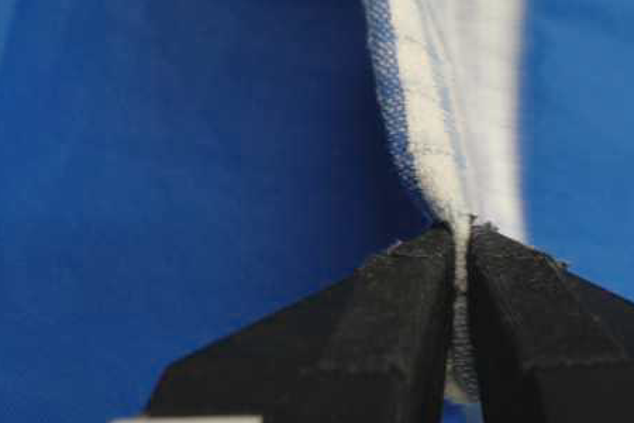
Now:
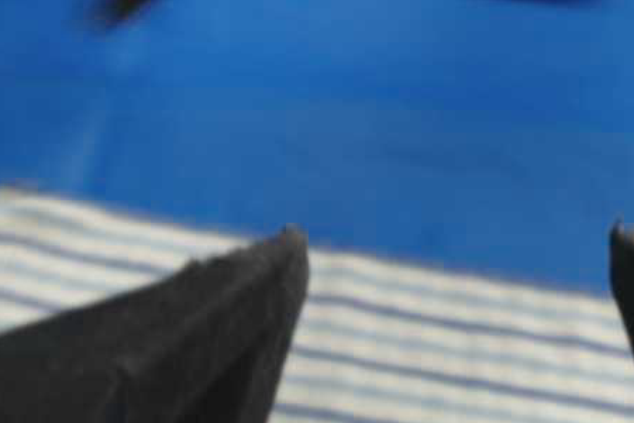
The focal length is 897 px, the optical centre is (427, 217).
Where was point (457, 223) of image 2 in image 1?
out of view
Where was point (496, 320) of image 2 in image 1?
out of view
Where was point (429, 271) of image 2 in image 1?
out of view
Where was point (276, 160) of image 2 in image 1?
out of view
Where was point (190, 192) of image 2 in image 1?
out of view
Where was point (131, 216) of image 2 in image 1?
out of view
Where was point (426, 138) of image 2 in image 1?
out of view
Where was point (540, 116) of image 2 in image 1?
out of view
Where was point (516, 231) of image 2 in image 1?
out of view
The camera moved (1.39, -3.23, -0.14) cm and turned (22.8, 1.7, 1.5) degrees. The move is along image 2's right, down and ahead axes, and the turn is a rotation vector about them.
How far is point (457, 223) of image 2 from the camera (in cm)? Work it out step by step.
In image 1: out of view, so can't triangulate
Estimated depth: about 41.6 cm
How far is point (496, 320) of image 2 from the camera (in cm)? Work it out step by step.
In image 1: out of view, so can't triangulate
Estimated depth: about 38.3 cm
